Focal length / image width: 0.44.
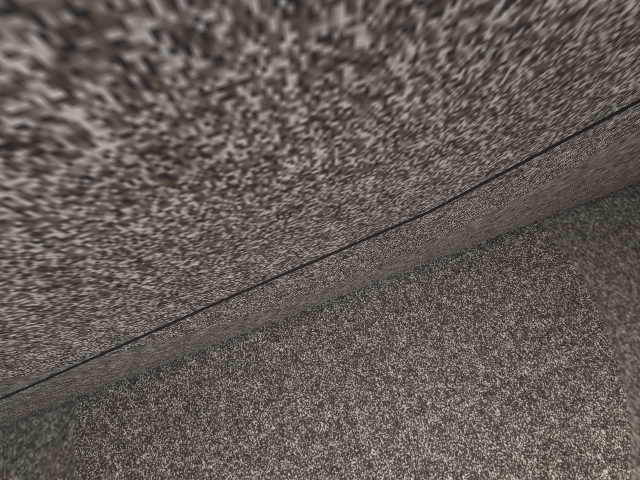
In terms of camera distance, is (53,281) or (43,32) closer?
(43,32)

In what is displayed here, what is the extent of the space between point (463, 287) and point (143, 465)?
1700 millimetres

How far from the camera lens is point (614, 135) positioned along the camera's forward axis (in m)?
0.763

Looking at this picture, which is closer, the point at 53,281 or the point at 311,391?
the point at 53,281

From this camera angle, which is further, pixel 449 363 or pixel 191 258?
pixel 449 363

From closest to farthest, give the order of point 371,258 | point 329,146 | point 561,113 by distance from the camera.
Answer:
point 329,146, point 561,113, point 371,258

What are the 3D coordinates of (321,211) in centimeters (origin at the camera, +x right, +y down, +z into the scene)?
(0.3, -5.3, 54.9)

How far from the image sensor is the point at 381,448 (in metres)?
1.268

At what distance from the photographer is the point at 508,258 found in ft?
5.016

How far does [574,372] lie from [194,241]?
5.616 feet

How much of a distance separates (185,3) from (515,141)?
0.612 m

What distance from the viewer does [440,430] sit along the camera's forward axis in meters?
1.279

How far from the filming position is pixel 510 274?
59.03 inches

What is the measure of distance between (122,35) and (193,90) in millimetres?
59

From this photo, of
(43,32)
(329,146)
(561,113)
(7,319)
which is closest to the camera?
(43,32)

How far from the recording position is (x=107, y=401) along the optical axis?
4.576ft

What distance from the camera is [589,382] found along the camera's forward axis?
51.64 inches

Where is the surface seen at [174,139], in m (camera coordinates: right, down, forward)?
(-0.144, -0.099, 0.289)

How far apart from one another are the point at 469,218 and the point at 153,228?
0.959 m

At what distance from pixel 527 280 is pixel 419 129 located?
4.733ft

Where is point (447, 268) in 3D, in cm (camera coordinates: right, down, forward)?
(66.5, 14.9, 152.8)

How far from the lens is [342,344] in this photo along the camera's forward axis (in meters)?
1.426

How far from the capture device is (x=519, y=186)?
874 millimetres
